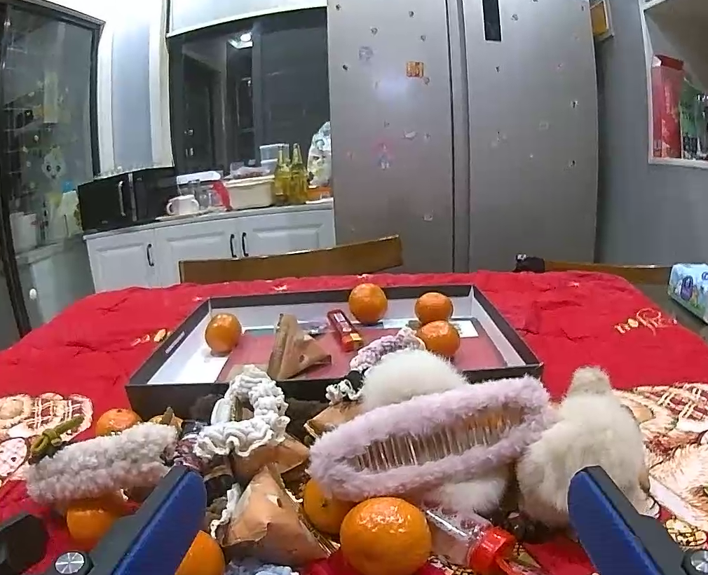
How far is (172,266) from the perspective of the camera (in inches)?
76.44

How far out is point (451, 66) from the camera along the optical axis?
124.2cm

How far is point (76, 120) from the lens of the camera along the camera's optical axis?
6.392ft

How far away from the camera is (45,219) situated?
1768 millimetres

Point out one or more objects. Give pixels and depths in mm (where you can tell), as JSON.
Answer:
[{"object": "wipes pack", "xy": [707, 289], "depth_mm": 450}, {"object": "pink fluffy clip", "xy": [430, 437], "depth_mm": 197}, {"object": "shallow black tray", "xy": [157, 375]}, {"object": "tangerine", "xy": [386, 538], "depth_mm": 160}, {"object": "brown pyramid packet", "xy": [295, 353], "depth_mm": 360}]

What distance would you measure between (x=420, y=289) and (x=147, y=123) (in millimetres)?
2280

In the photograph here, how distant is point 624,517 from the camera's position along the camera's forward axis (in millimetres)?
69

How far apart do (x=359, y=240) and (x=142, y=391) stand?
3.859ft

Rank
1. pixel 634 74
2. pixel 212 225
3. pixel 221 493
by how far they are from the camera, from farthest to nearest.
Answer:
1. pixel 212 225
2. pixel 634 74
3. pixel 221 493

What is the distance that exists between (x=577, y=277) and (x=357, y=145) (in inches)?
36.25

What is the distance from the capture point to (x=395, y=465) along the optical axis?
191mm

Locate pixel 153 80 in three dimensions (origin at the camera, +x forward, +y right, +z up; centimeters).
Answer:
(206.6, -113.7, 119.8)

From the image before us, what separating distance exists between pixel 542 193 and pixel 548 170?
8.0cm

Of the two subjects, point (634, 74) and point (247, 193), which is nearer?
point (634, 74)

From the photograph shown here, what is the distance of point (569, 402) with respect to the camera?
0.181 m

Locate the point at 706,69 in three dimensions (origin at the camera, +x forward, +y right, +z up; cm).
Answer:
(85.3, 102.9, 71.7)

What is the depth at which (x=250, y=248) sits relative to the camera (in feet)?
6.218

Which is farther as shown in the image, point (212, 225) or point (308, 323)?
point (212, 225)
